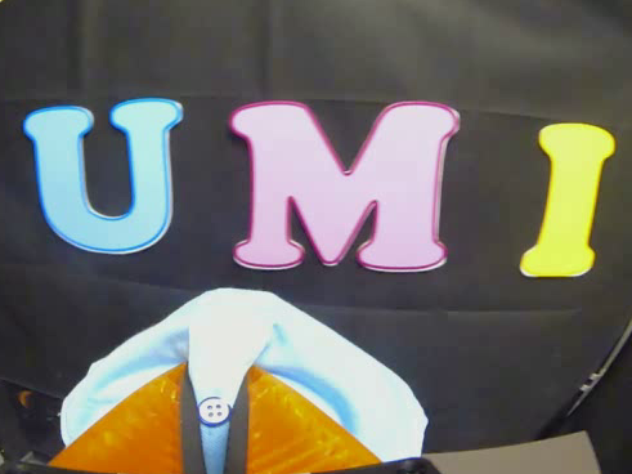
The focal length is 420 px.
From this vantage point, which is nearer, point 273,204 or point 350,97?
point 350,97

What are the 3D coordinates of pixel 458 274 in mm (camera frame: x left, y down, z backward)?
(-247, 78, -695)

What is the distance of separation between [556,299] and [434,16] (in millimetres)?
604

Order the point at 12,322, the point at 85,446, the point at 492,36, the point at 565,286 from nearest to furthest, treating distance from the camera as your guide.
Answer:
the point at 85,446 → the point at 492,36 → the point at 565,286 → the point at 12,322

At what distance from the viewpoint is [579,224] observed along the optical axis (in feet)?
2.155

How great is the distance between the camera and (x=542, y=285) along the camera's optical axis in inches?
27.22

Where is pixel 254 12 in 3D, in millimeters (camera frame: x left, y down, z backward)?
(83, -413, -585)

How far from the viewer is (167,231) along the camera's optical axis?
2.319 ft

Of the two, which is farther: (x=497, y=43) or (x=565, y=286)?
(x=565, y=286)

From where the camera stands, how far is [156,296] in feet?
2.445

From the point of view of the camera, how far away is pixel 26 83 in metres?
0.628

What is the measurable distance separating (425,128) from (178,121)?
40.4cm

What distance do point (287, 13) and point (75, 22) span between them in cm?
40.5

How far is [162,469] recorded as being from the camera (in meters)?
0.079

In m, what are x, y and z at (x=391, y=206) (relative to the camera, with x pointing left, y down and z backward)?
(-0.123, -0.053, -0.670)

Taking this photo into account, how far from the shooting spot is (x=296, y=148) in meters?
0.652

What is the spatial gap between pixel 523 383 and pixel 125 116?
38.43 inches

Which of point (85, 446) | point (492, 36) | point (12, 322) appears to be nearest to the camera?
point (85, 446)

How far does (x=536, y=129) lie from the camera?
616 millimetres

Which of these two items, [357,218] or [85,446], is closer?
[85,446]

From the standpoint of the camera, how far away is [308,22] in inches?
23.13

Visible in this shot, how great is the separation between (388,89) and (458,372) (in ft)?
1.961

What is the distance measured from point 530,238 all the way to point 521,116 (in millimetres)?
232
